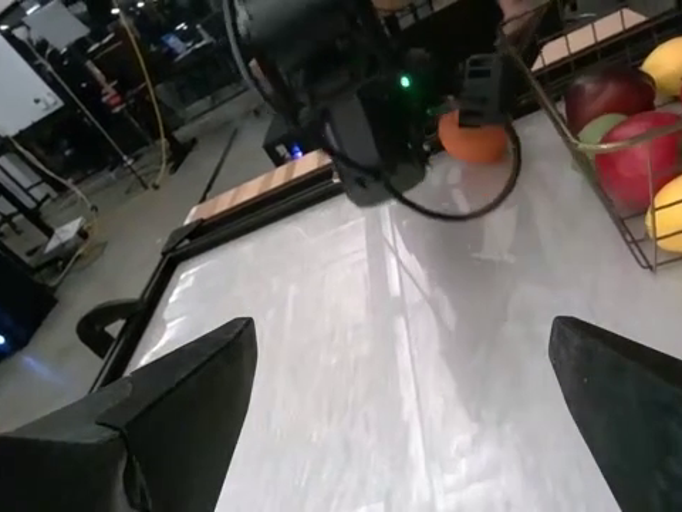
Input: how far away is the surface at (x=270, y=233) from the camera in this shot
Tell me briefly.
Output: From where the picture was taken, the surface at (x=270, y=233) is about 620 mm away.
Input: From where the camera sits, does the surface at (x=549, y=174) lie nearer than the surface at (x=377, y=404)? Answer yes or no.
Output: No.
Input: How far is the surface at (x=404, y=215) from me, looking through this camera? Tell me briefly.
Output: Seen from the camera, the surface at (x=404, y=215) lies at a depth of 500 mm.
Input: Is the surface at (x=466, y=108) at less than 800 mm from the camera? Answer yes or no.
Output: Yes.
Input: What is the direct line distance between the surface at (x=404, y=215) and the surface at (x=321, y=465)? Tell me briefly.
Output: Taking depth into account, the surface at (x=404, y=215) and the surface at (x=321, y=465) are 275 mm apart.
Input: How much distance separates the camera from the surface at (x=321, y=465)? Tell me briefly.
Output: In this image, the depth of the surface at (x=321, y=465) is roughly 321 mm.
